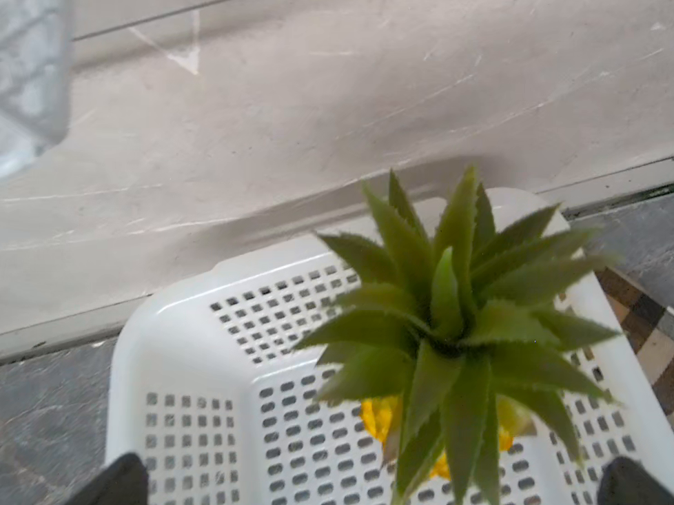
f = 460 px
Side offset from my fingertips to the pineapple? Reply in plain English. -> The side-to-side move that centers the gripper on the pineapple is 2.0 centimeters to the right.
